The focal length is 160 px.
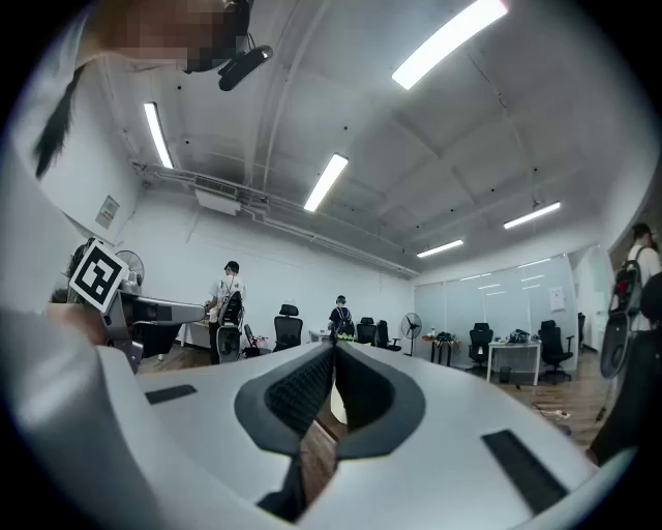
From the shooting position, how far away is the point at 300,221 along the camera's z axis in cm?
377.3

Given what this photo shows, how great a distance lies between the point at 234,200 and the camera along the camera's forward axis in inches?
103.08

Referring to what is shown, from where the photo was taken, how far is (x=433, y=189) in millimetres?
2795

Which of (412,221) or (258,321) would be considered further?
(412,221)

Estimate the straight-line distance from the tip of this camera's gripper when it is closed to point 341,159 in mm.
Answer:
1991

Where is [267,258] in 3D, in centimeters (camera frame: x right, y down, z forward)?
(-148.3, -15.9, 330.6)

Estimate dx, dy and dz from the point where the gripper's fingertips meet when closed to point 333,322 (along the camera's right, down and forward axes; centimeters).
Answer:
(-0.5, 107.3, 286.8)

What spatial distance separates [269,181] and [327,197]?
53.76 inches

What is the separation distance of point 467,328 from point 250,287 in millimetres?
5165

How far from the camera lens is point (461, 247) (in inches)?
147.70

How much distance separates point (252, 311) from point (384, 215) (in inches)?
151.78

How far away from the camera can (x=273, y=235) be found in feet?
11.459

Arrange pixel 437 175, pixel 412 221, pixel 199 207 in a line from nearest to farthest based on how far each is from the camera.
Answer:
1. pixel 437 175
2. pixel 199 207
3. pixel 412 221

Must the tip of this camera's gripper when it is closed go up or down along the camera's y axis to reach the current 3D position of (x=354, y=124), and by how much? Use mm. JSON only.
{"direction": "up", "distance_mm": 2166}

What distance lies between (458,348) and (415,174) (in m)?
4.178

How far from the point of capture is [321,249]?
13.023 feet

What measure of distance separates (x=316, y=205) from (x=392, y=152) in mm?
1633

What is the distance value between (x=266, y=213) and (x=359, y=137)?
221.3 centimetres

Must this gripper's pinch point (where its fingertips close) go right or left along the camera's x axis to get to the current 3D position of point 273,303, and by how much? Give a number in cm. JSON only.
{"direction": "left", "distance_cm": 127.5}

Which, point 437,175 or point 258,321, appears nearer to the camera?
point 437,175

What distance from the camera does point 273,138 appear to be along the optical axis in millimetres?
1893

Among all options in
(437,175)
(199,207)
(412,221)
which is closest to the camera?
(437,175)

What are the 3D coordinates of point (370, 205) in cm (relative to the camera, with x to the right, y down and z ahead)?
(89.6, -146.8, 362.7)

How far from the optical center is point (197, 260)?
103.09 inches

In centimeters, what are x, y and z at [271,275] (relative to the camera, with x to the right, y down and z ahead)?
(-136.4, 22.8, 325.7)

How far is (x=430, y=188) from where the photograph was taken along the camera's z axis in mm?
2794
